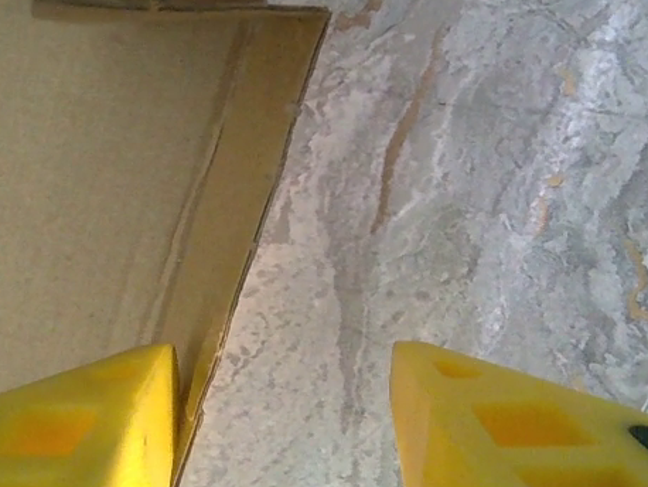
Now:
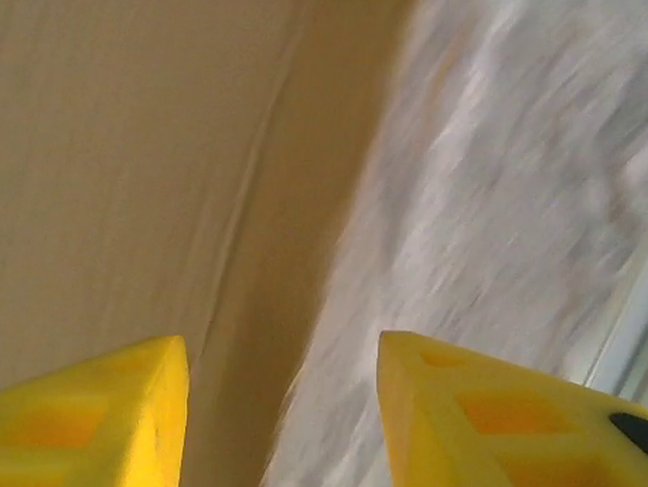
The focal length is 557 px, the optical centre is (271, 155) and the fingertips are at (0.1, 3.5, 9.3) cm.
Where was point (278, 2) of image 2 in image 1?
[200, 78]
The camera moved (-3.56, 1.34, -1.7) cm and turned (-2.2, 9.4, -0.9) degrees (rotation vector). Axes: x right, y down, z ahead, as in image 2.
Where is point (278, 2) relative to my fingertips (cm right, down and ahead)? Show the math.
In image 1: (200, 78)
Lens distortion: small
With the camera's turn undone = (200, 78) rotated by (2.2, -9.4, 0.9) degrees = (105, 51)
Parallax in x = 105 − 278 = -173 px
Pixels from centre = 105 − 271 = -166 px
Depth = (focal length × move right − pixels from centre × move ahead) ÷ parallax = (557 × (-3.56) − (-166) × (-1.7)) ÷ (-173) = (-1982.92 − 282.2) ÷ (-173) = -2265.12 ÷ (-173) = 13.1 cm
Right of the camera = (x − centre x) × depth ÷ focal length = (278 − 271) × 13.1 ÷ 557 = 0.2 cm
Down from the camera = (y − centre y) × depth ÷ focal length = (2 − 155) × 13.1 ÷ 557 = -3.6 cm
From the fingertips = (right, down, depth) − fingertips = (0.2, -3.6, 13.1) − (0.1, 3.5, 9.3) = (0.1, -7.1, 3.8) cm
Between the fingers? no
